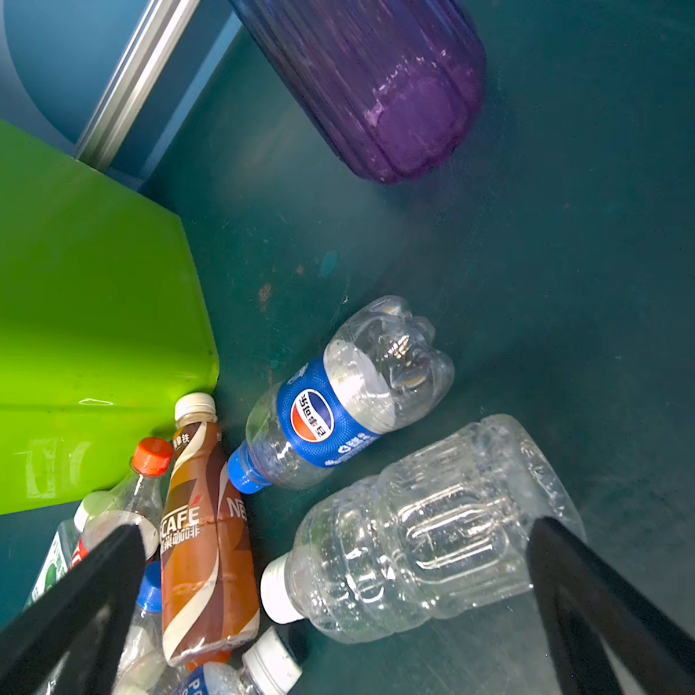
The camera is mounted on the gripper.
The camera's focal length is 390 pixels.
> Pick the item nearer the photo's left edge: the blue cap located at x=249, y=481 or the blue-labelled bottle located at x=376, y=382?
the blue cap
> If the blue-labelled bottle located at x=376, y=382 were pulled directly toward the blue cap located at x=249, y=481, would it move to the left or right in the image?
left
> Reading the image line by line, starting at the top like a page of text, which of the white cap located at x=280, y=609 or the blue-labelled bottle located at x=376, y=382 comes later?
the white cap
